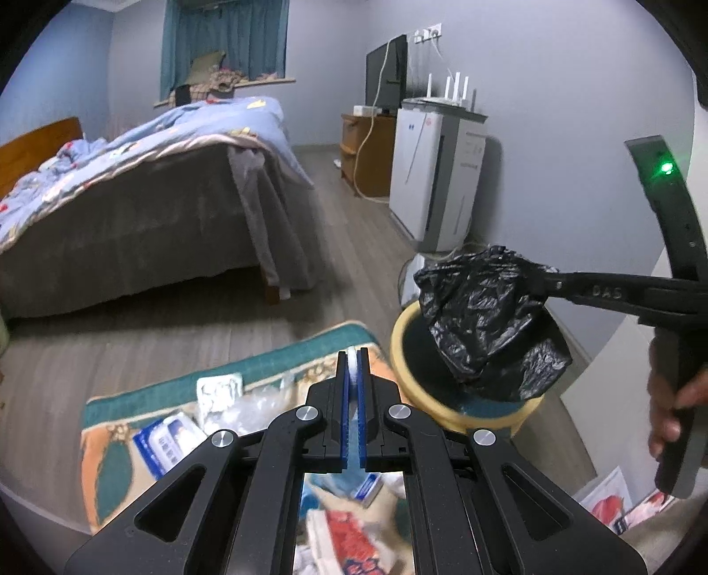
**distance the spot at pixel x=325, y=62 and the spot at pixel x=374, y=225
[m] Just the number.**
2.37

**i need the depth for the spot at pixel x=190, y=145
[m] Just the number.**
0.52

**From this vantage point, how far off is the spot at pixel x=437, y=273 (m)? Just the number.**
0.24

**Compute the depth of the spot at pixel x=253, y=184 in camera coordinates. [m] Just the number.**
0.57

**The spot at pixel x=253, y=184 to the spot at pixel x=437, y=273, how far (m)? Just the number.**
0.50

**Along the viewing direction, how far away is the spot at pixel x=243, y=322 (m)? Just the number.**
0.75

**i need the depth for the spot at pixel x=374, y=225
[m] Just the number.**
1.27

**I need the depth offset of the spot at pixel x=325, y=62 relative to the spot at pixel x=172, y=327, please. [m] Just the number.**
1.45

